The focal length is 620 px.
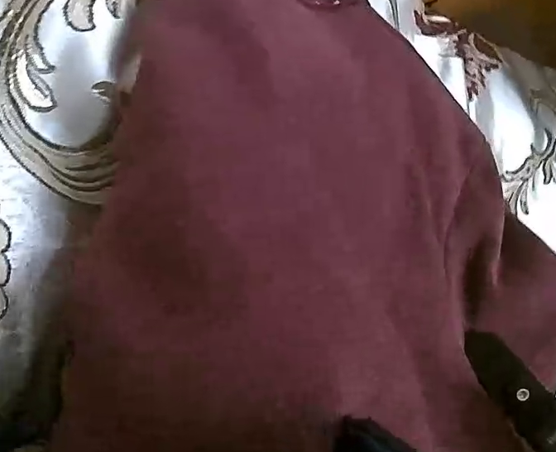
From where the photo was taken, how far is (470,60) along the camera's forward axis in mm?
425

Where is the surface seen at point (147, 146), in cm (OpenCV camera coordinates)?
(-3.7, -2.3, 17.5)

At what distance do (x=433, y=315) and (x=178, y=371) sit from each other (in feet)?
0.383

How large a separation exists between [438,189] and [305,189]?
0.281 feet

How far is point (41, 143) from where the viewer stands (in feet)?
0.602

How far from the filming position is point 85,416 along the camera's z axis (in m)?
0.135

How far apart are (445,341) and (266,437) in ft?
0.359

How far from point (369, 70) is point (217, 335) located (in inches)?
6.16

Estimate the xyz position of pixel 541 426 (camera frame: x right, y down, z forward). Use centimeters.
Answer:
(10.8, 7.7, 22.3)

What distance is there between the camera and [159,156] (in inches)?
6.81

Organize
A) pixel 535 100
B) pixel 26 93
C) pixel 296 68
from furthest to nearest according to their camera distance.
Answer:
pixel 535 100 > pixel 296 68 > pixel 26 93

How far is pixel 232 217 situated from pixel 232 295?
24mm

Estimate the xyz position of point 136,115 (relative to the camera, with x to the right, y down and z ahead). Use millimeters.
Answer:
(-42, -34, 182)

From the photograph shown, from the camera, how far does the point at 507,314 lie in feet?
0.868

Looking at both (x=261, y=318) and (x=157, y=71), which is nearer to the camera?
(x=261, y=318)

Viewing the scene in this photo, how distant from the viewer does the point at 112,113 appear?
0.649 ft

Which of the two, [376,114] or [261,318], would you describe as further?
[376,114]

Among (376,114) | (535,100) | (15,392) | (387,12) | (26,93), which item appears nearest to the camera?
(15,392)

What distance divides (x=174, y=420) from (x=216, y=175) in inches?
2.78

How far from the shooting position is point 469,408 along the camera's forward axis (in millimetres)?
227

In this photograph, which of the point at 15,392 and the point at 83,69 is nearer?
the point at 15,392

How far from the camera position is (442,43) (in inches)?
16.51

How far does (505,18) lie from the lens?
1.635 ft
